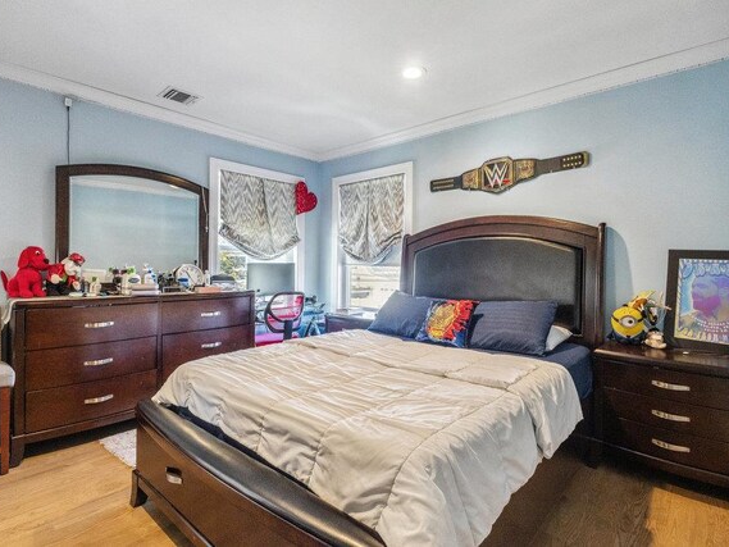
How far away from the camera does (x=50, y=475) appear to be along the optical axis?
233 centimetres

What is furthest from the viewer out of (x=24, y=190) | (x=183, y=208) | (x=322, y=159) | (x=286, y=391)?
(x=322, y=159)

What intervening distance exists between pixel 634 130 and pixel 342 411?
2744 mm

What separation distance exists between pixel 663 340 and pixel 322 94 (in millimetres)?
2949

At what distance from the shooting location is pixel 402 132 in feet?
12.8

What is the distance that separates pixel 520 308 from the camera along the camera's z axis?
107 inches

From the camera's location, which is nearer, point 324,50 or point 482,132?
point 324,50

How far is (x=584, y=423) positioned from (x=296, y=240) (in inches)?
130

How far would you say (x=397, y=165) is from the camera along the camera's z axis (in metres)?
3.99

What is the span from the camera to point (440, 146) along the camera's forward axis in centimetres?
368

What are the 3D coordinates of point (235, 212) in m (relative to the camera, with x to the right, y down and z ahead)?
(-1.31, -0.62, 3.98)

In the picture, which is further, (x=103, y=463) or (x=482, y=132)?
(x=482, y=132)

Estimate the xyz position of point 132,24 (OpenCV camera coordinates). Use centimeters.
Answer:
(-131, -141, 224)

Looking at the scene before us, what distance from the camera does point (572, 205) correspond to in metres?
2.94

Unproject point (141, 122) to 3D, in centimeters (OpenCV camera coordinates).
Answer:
(-191, -130, 338)

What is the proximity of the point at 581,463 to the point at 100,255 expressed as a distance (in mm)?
3784

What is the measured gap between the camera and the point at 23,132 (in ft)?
9.30

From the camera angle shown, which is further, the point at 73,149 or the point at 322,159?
the point at 322,159

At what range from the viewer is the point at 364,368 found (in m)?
2.06

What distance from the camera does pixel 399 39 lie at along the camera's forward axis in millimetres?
2325

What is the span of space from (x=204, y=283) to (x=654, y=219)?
140 inches

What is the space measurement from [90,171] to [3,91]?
680 millimetres

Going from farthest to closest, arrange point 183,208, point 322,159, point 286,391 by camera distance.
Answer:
point 322,159 > point 183,208 > point 286,391
